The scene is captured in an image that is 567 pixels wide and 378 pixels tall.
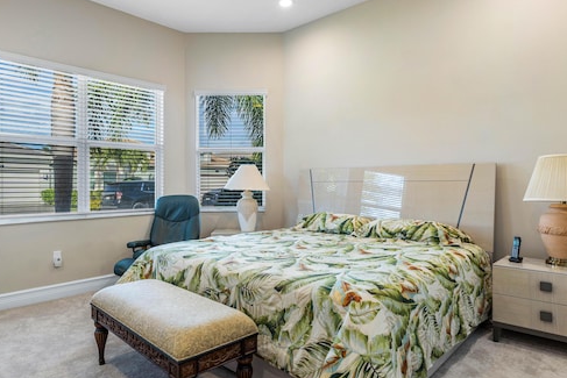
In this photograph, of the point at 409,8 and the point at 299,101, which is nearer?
the point at 409,8

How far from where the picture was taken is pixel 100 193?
3.72m

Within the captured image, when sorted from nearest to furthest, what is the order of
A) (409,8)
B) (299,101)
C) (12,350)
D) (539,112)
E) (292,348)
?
(292,348) → (12,350) → (539,112) → (409,8) → (299,101)

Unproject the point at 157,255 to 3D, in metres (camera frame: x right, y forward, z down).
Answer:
(-0.90, 2.48, 0.47)

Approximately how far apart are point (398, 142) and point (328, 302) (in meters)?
2.49

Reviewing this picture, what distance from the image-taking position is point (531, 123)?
3018 millimetres

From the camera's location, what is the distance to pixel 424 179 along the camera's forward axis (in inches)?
134

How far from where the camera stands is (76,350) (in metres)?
2.27

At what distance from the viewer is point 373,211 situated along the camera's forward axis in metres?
3.66

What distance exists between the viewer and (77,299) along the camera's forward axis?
332 centimetres

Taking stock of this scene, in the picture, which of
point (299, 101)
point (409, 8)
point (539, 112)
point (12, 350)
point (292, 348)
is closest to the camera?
point (292, 348)

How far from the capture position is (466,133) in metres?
3.32

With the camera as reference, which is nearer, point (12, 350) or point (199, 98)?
point (12, 350)

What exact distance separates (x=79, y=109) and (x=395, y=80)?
3216 millimetres

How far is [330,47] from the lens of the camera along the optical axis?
4.17 meters

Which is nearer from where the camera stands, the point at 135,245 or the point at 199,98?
the point at 135,245

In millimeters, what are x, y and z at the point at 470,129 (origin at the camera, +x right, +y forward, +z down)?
(1618, 3302, -516)

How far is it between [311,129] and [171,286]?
2767 millimetres

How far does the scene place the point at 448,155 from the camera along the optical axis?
3407mm

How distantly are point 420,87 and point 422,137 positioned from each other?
0.48m

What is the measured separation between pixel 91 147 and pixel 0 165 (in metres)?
0.83

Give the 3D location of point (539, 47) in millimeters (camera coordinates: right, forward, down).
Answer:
(1968, 2988, -1099)

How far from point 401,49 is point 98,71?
3.10m
